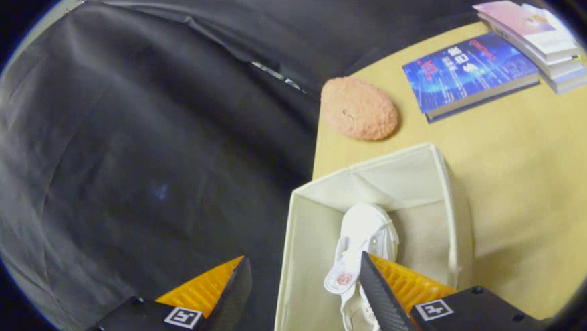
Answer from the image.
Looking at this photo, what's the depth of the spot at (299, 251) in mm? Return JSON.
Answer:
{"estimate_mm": 260}
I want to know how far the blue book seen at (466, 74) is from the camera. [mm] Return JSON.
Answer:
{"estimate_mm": 264}
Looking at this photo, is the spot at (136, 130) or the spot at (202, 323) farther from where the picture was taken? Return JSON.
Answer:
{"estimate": "spot at (136, 130)"}
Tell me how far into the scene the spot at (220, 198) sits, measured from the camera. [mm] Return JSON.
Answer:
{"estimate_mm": 534}
